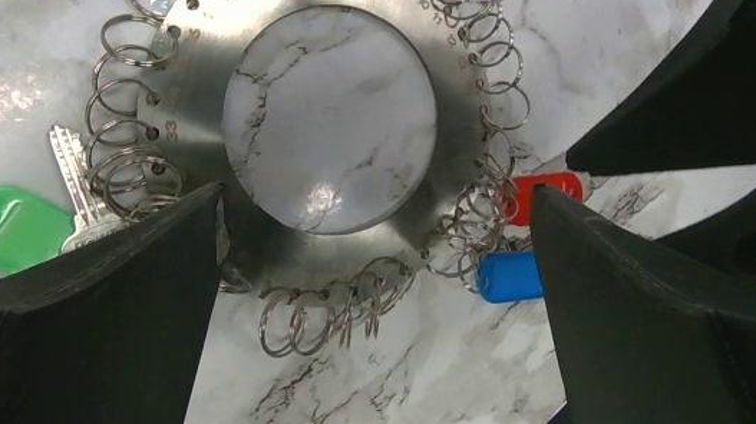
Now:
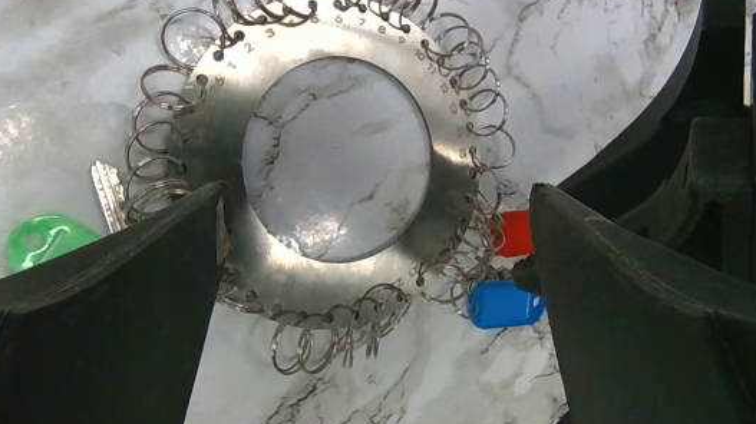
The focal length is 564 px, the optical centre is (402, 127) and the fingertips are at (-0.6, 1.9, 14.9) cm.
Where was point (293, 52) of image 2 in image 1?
out of view
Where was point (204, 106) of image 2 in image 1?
[177, 62]
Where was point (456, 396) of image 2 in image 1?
[464, 373]
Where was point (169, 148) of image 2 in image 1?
[139, 110]
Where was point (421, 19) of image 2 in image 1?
out of view
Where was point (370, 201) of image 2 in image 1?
[369, 167]
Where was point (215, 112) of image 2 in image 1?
[191, 69]
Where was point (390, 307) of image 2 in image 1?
[391, 282]
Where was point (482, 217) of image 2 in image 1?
[493, 183]
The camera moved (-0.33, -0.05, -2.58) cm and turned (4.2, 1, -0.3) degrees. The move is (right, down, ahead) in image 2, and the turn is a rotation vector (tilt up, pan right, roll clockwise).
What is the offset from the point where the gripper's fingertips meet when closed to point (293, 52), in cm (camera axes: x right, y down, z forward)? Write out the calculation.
In image 1: out of view, so can't triangulate
Depth by eye ~ 23.0 cm
Right of the camera = (x - centre x) * depth / focal length = (293 - 402) * 23.0 / 564 = -4.4 cm
Down from the camera = (y - centre y) * depth / focal length = (52 - 127) * 23.0 / 564 = -3.1 cm
From the fingertips = (right, down, depth) - fingertips = (-4.4, -3.1, 23.0) - (-0.6, 1.9, 14.9) = (-3.8, -5.0, 8.1) cm
If I closed now, would that point be between the fingertips? no
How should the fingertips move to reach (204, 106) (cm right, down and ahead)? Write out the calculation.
In image 1: (177, 62)
Lens distortion: small
Without the rotation = (177, 62) rotated by (-4.2, -1, 0.3) degrees = (167, 102)
Disparity in x = 167 - 204 = -37 px
Pixels from centre = 167 - 402 = -235 px
Depth = (focal length * move right - pixels from centre * move ahead) / disparity = (564 * (-0.33) - (-235) * (-2.58)) / (-37) = (-186.12 - 606.3) / (-37) = -792.42 / (-37) = 21.4 cm
Right of the camera = (x - centre x) * depth / focal length = (204 - 402) * 21.4 / 564 = -7.5 cm
Down from the camera = (y - centre y) * depth / focal length = (106 - 127) * 21.4 / 564 = -0.8 cm
From the fingertips = (right, down, depth) - fingertips = (-7.5, -0.8, 21.4) - (-0.6, 1.9, 14.9) = (-6.9, -2.7, 6.5) cm
If I closed now, would that point be between the fingertips? no
